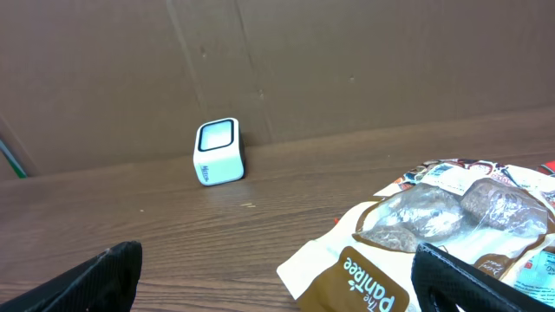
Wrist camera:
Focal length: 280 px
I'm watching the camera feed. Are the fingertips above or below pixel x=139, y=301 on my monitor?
Above.
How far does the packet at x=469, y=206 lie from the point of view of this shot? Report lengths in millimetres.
233mm.
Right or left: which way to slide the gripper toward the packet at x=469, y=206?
Right.
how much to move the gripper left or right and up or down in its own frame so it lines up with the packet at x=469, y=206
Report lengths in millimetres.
162mm right; 65mm down.
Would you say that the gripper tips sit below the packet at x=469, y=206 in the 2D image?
Yes.
